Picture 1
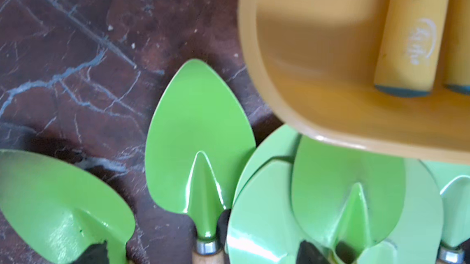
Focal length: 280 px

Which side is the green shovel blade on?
left
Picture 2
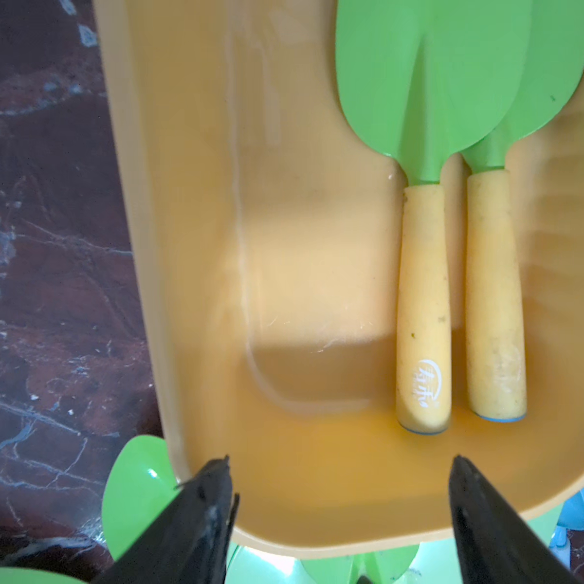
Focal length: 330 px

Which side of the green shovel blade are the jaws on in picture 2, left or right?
left
